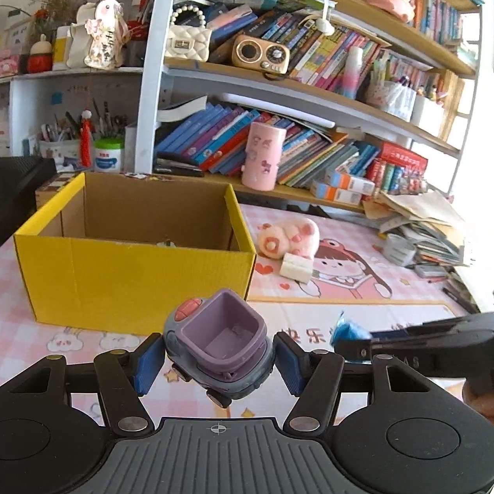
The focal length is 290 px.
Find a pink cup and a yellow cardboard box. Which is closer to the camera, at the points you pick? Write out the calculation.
Pink cup: pixel (265, 141), depth ~ 63.8 cm
Yellow cardboard box: pixel (95, 268), depth ~ 25.7 cm
Depths: 25.7 < 63.8
Closer to the camera: yellow cardboard box
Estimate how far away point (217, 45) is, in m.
0.564
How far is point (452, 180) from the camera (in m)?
0.696
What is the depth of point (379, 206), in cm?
74.7
